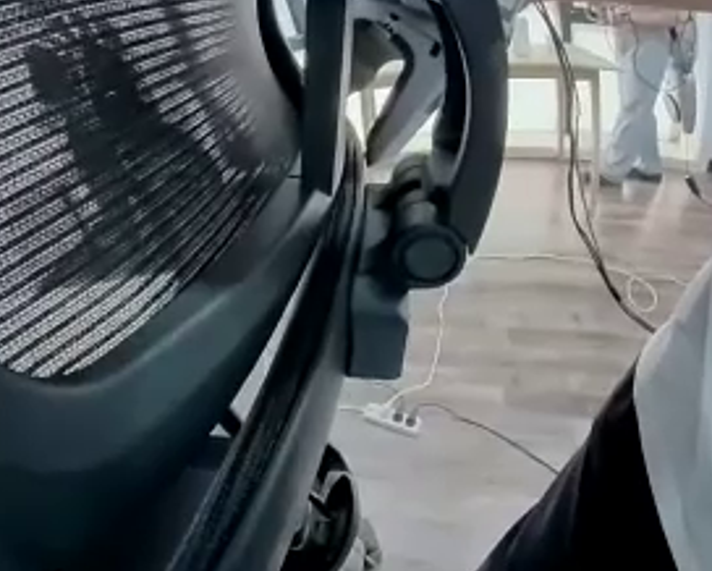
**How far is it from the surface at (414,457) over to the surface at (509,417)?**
It's about 0.35 m.

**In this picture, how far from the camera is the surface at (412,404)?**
It's roughly 1.35 m from the lens.

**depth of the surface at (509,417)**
The depth is 1.31 m.

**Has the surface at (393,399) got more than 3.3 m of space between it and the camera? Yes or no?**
No.

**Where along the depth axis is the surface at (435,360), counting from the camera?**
The depth is 1.52 m.

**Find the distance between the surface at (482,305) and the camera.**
Approximately 1.77 m.

